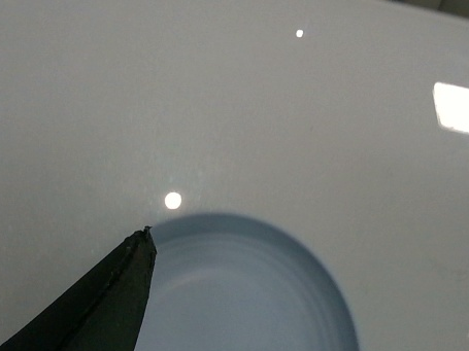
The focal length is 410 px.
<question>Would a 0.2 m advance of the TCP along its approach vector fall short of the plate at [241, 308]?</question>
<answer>No.</answer>
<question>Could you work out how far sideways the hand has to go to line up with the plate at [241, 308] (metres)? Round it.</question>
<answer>0.03 left</answer>
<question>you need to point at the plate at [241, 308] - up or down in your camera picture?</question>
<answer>down</answer>
